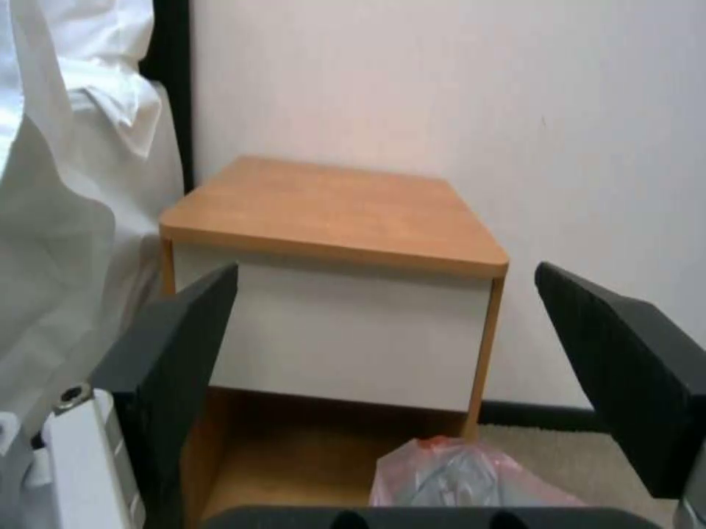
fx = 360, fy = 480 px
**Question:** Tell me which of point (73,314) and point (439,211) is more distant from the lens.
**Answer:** point (439,211)

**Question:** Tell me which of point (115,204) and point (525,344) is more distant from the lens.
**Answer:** point (525,344)

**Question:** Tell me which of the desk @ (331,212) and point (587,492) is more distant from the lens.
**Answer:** point (587,492)

